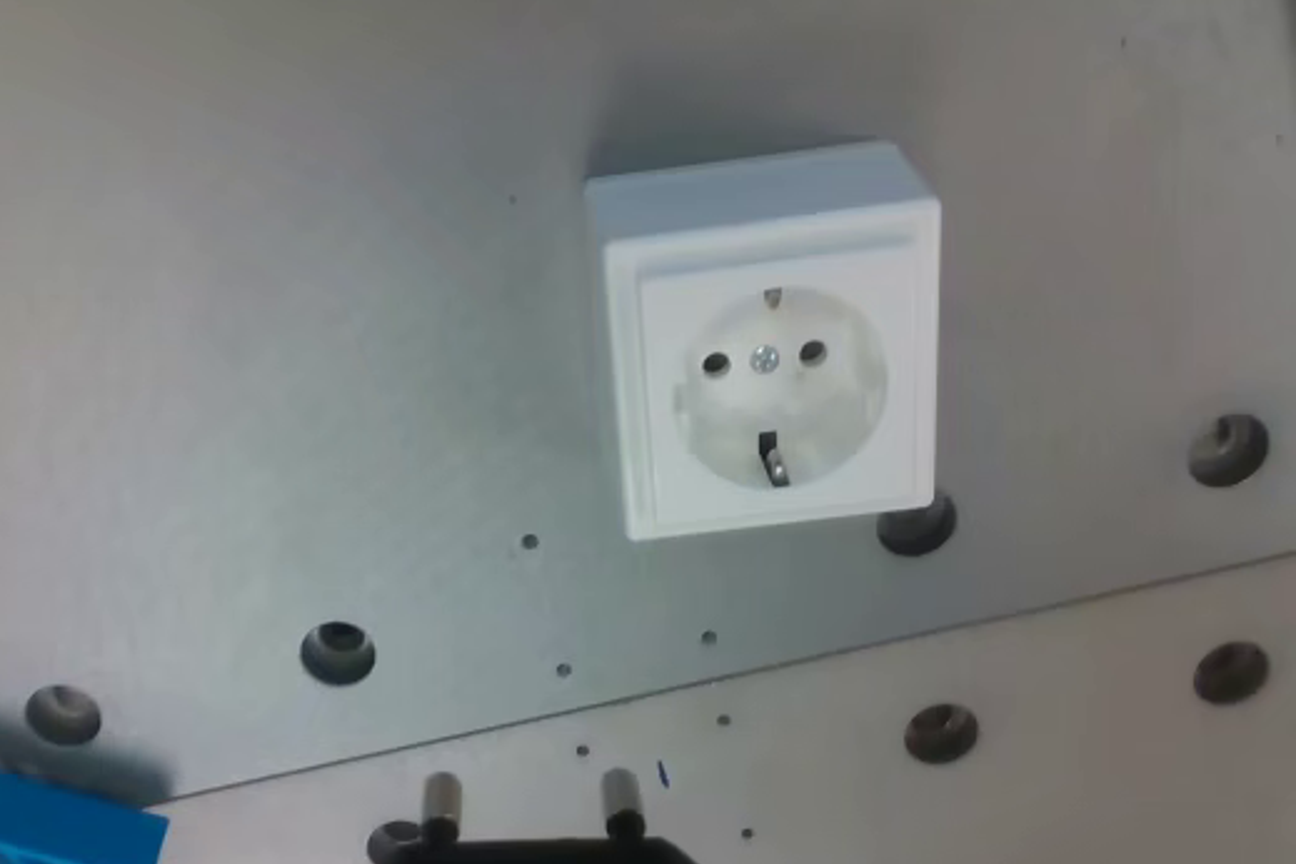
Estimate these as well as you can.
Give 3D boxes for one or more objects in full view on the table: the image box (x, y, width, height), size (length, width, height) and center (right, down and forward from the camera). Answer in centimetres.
white power socket: [587, 142, 352, 397]; [6.1, 6.0, 5.3]; [2.1, -2.0, 31.1] cm

